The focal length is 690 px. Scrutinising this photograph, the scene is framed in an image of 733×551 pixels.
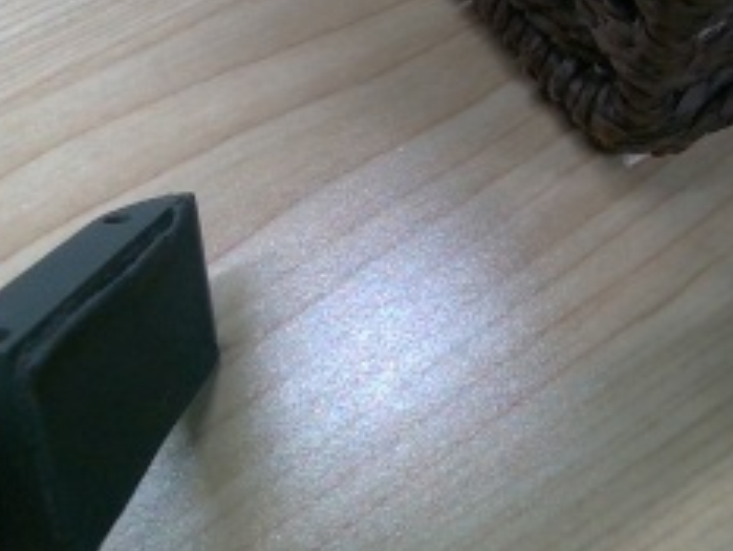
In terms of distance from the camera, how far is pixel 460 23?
0.423ft

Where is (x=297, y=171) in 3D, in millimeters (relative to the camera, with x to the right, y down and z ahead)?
(-12, -18, 122)

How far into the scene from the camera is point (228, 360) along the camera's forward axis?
11.2 cm

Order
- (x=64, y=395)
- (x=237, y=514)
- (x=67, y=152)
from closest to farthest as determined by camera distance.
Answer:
(x=64, y=395), (x=237, y=514), (x=67, y=152)

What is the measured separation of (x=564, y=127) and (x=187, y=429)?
8.0 centimetres

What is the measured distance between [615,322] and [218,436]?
0.208 feet

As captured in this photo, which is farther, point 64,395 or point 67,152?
point 67,152

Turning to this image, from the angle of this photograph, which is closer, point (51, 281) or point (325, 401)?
point (51, 281)

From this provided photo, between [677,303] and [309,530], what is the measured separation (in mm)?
66

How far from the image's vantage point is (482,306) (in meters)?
0.11

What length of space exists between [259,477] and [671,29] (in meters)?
0.09

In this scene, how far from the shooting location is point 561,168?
115 millimetres

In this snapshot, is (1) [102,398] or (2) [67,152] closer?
(1) [102,398]

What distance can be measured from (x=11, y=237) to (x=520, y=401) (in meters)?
0.09

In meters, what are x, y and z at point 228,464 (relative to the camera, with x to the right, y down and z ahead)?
(-0.020, 0.028, 0.107)

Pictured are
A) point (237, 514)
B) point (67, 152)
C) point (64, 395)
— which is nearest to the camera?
point (64, 395)

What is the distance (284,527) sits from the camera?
102 mm

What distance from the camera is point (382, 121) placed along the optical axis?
12.3cm

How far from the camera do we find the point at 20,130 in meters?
0.13

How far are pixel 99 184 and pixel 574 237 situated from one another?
0.271ft

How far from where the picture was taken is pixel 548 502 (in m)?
0.10

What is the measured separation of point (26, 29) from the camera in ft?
0.46

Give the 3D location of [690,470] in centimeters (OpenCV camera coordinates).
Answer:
(4.8, 2.9, 9.6)
